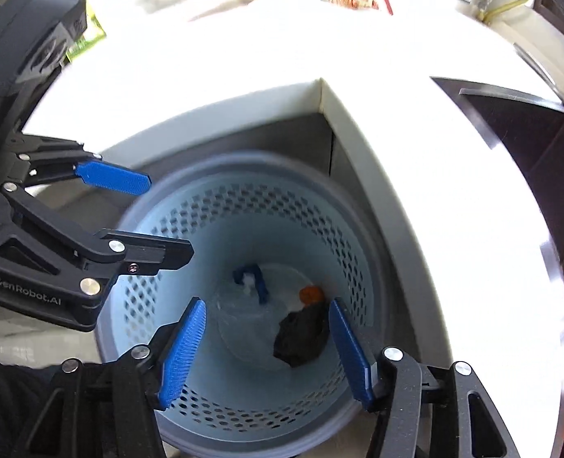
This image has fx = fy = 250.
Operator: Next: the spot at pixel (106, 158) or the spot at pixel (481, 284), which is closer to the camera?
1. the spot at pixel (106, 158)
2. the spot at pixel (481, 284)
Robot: 2.
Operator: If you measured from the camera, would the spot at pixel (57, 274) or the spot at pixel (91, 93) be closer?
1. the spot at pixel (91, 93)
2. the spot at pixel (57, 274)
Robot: 2.
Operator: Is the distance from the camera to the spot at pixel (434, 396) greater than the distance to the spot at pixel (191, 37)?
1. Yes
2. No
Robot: 2.
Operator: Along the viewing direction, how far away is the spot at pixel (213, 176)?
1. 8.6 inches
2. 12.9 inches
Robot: 1.
